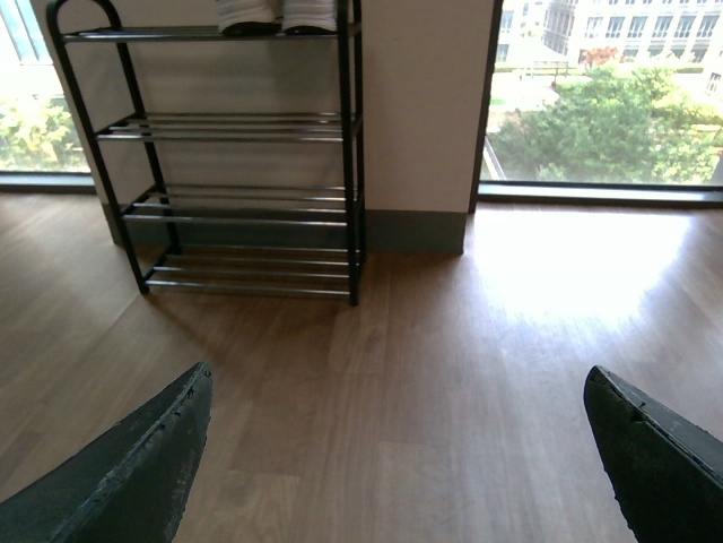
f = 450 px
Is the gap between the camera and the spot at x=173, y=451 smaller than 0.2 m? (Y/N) Y
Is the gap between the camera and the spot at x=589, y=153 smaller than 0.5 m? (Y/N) N
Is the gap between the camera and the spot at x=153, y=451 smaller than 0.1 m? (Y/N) Y
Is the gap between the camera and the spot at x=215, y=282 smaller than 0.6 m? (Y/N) N
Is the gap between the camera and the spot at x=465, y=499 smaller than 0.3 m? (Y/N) N
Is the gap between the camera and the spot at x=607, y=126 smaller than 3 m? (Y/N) Y
